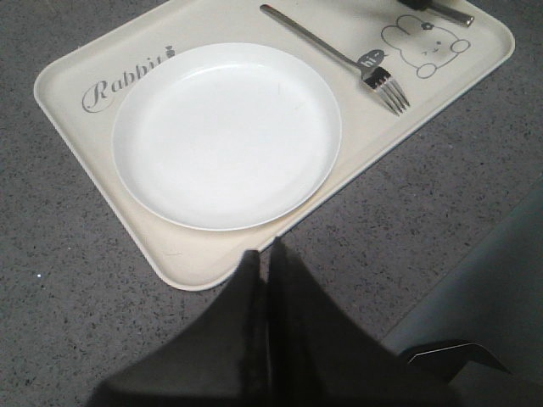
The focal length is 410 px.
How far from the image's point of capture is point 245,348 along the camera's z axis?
70mm

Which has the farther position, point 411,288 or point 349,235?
point 349,235

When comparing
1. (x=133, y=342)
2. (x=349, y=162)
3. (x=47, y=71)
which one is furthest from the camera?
(x=47, y=71)

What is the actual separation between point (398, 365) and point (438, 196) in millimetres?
279

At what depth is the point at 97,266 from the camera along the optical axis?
304mm

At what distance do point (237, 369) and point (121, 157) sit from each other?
0.970 ft

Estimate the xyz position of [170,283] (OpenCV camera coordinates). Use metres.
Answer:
(-0.070, 0.068, 0.288)

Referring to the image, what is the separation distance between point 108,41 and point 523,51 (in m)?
0.40

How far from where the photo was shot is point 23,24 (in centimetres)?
43.8

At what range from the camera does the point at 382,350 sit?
0.229 ft

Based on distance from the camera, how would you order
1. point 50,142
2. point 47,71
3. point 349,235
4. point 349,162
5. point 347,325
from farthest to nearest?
1. point 47,71
2. point 50,142
3. point 349,162
4. point 349,235
5. point 347,325

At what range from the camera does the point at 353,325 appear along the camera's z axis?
79 mm

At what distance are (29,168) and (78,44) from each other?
14.5 centimetres

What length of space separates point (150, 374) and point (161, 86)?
0.34m

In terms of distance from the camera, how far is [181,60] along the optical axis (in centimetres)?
37.7

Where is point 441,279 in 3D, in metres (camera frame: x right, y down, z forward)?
(0.118, 0.066, 0.291)

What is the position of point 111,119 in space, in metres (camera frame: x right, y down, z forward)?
(-0.141, -0.057, 0.368)

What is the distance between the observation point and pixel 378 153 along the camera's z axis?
33.7 centimetres

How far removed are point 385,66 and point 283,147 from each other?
0.13 m

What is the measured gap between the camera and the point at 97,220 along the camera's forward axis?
0.32m

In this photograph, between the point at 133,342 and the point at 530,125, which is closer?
the point at 133,342

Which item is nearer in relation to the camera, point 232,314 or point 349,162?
point 232,314

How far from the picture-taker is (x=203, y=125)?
14.11 inches
